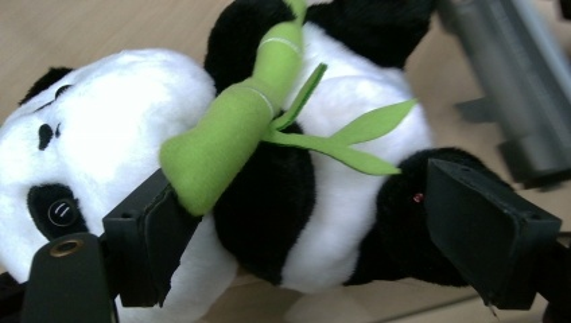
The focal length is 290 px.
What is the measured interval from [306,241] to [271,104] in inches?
2.21

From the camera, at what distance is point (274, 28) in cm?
12.6

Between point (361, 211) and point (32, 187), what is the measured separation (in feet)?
0.41

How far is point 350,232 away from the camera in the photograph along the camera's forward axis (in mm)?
118

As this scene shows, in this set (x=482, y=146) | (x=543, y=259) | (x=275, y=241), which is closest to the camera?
(x=543, y=259)

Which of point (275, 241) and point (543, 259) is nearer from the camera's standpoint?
point (543, 259)

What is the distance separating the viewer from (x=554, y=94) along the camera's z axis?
10.9 cm

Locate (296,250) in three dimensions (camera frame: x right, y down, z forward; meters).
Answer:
(0.005, 0.036, 0.119)

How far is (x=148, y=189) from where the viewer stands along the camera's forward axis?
3.01 inches

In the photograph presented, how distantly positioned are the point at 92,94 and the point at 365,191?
0.11 metres

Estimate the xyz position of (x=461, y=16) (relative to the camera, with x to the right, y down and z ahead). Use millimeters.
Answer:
(76, -63, 126)

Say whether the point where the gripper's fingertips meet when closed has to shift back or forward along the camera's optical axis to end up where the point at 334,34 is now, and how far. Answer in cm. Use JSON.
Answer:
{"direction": "forward", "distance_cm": 1.9}

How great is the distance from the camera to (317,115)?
0.12 metres

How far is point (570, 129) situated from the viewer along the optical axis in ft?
0.34

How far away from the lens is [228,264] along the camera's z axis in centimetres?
12.4

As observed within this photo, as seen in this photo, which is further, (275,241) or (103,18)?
(103,18)

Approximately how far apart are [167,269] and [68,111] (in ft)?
0.23

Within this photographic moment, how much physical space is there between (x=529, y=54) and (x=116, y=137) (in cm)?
15.9

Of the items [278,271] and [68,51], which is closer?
[278,271]

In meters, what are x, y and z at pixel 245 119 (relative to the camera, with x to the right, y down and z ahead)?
(-0.013, -0.014, 0.093)

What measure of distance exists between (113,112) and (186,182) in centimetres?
4.8

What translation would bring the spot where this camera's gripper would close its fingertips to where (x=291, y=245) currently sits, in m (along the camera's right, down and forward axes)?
(-0.007, 0.026, 0.004)

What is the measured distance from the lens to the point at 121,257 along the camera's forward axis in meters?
0.07

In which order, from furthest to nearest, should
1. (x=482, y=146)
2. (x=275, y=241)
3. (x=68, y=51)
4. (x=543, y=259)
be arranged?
(x=68, y=51) → (x=482, y=146) → (x=275, y=241) → (x=543, y=259)

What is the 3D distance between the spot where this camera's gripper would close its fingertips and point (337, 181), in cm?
1.1

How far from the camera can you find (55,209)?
105 millimetres

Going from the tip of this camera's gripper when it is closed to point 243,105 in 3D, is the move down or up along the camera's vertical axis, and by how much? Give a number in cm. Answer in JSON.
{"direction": "up", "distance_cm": 2.5}
